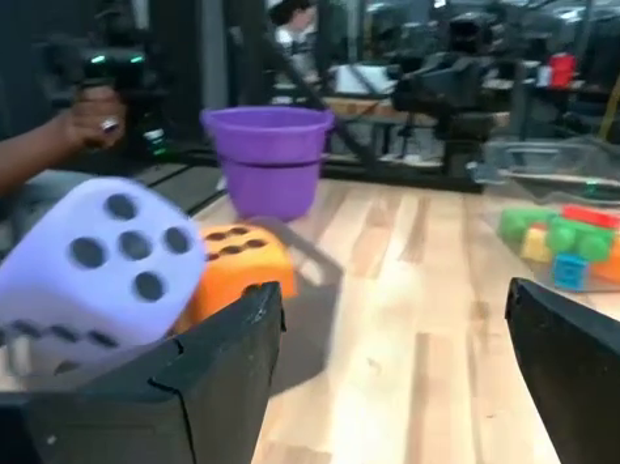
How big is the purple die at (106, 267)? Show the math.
Actual size: about 9.8 cm
Endpoints: (45, 350), (160, 196)
Size in the image = sqrt((160 - 45)^2 + (350 - 196)^2) = 192 px
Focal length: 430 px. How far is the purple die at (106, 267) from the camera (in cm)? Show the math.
Distance from the camera = focal length * actual size / size in the image = 430 * 9.8 / 192 = 21.9 cm
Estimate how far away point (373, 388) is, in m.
0.315
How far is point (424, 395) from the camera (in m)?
0.312
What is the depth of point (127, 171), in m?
0.795
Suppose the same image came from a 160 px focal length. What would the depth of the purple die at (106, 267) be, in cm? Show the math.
Distance from the camera = focal length * actual size / size in the image = 160 * 9.8 / 192 = 8.2 cm
